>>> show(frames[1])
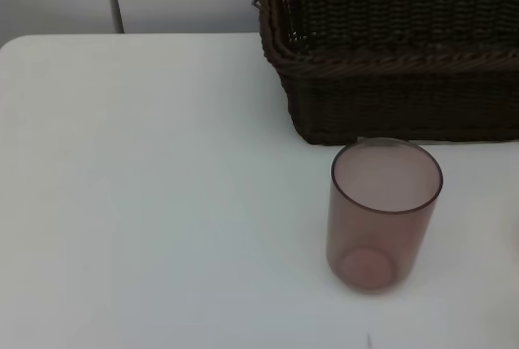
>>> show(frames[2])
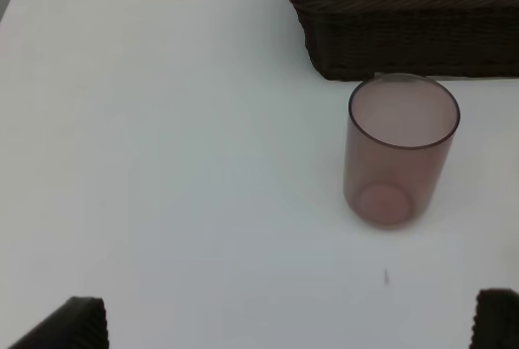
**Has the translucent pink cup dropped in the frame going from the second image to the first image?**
Yes

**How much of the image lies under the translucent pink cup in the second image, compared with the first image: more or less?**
More

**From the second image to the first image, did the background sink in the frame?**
Yes

